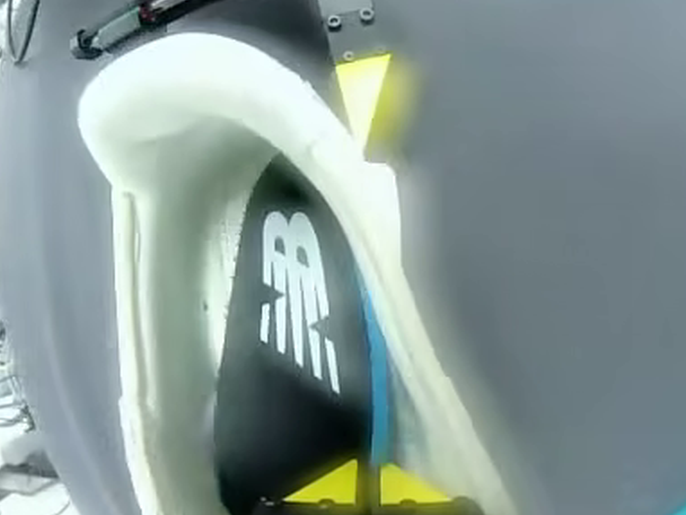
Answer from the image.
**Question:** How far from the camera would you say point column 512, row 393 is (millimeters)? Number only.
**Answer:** 155

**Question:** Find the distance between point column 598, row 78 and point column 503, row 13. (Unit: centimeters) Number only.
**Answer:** 6.2

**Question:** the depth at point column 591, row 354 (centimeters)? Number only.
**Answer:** 15.1

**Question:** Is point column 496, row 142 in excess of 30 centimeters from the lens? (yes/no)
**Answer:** No

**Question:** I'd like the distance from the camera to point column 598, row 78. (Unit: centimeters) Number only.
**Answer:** 15.6

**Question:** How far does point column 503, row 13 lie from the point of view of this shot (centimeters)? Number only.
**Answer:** 16.3

